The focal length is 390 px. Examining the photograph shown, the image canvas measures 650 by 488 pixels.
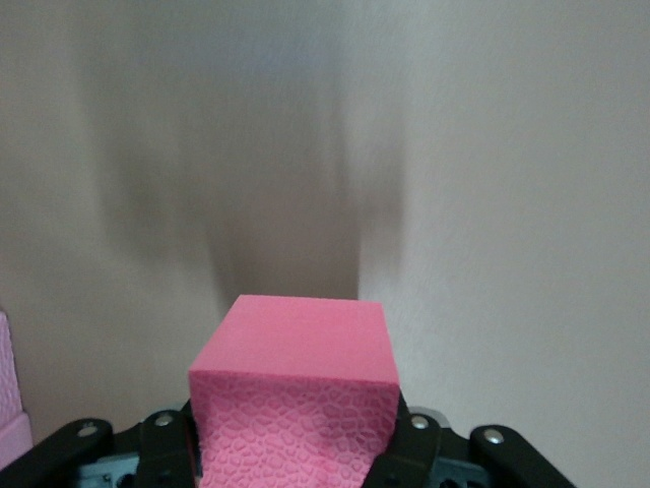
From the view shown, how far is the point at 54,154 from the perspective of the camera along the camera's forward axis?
0.601 feet

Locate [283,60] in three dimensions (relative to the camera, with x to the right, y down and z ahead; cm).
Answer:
(-2.0, -8.4, 17.5)

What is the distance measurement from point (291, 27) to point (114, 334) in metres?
0.175

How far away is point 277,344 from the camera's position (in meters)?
0.127

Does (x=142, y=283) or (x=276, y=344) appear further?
(x=142, y=283)

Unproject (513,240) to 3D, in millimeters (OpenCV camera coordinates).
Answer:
(93, -4, 196)

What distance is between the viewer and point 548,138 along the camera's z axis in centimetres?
18.4

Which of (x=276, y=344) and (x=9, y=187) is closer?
(x=276, y=344)

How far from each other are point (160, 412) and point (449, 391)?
0.157m

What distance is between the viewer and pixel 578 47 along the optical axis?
6.89 inches

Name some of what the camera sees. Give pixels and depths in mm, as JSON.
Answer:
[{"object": "red cube", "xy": [288, 391], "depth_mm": 110}]

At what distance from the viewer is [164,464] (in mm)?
88

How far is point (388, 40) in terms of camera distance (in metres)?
0.174

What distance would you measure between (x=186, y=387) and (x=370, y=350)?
0.133 m

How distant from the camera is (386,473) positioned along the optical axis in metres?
0.086

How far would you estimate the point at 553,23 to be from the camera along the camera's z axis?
17.3 centimetres

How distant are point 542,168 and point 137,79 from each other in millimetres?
193

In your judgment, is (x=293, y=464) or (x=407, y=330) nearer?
(x=293, y=464)
